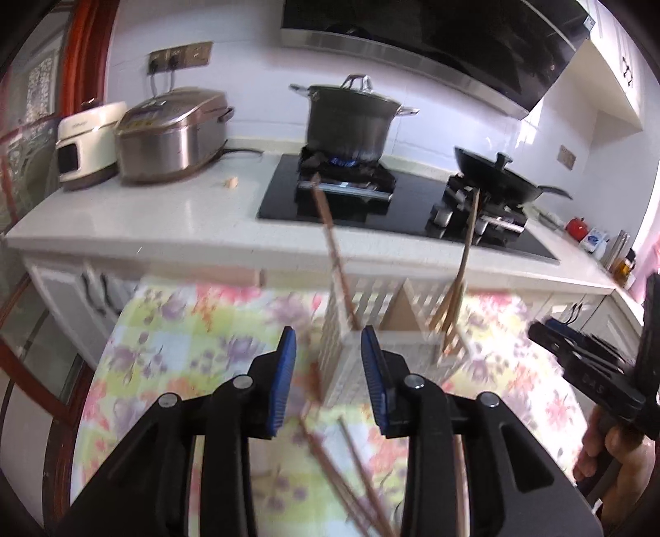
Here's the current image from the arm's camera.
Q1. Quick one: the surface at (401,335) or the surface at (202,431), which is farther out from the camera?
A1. the surface at (401,335)

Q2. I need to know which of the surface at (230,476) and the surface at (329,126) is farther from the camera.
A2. the surface at (329,126)

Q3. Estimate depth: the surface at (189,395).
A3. about 24.4 centimeters

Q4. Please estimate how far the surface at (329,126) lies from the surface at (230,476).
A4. about 54.5 centimeters

